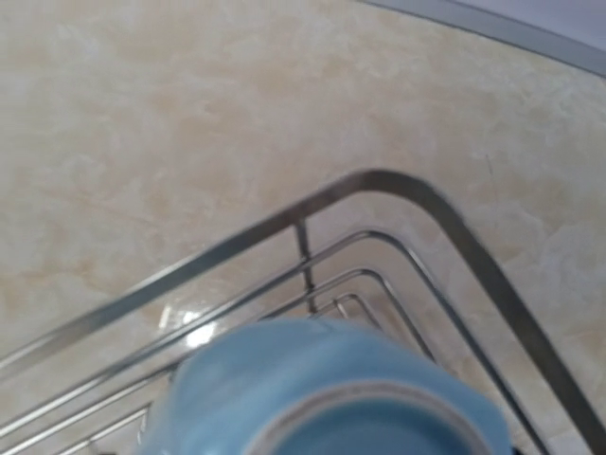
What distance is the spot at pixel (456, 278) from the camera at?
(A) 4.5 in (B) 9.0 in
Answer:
(B)
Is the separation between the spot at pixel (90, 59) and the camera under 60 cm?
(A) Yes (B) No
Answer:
(A)
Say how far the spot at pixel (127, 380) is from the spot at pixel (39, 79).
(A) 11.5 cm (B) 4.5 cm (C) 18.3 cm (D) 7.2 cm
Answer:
(C)
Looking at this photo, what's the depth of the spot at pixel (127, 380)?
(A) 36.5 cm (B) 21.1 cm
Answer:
(B)
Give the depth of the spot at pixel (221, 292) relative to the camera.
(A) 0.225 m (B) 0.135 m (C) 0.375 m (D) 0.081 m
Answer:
(A)
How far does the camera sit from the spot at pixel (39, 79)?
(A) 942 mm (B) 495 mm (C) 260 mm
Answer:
(C)
